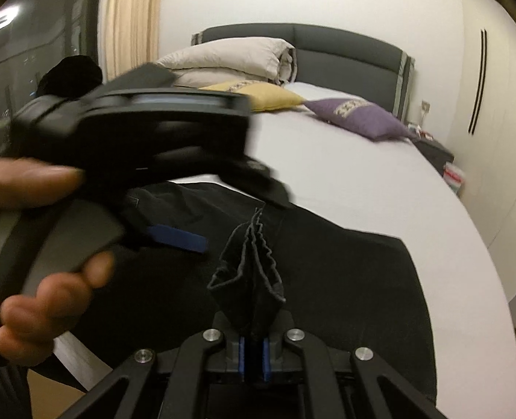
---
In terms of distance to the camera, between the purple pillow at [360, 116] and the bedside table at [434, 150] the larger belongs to the bedside table.
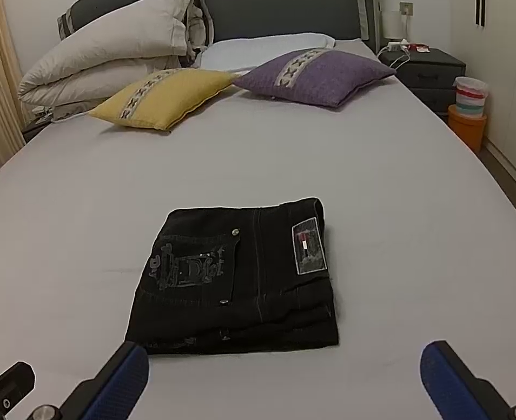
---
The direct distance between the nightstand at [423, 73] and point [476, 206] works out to 1576 millimetres.
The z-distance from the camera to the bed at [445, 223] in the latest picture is 493 millimetres.
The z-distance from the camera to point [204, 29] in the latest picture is 1851 millimetres.
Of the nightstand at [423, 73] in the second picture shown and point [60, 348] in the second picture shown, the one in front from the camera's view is point [60, 348] in the second picture shown.
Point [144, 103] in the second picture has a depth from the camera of 1077 millimetres.
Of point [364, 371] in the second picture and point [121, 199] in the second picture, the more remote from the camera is point [121, 199] in the second picture.
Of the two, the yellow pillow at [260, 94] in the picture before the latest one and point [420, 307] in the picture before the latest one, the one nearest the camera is point [420, 307] in the picture before the latest one.
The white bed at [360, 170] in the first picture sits 561 millimetres from the camera.
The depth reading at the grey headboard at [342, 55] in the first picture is 1586 millimetres.
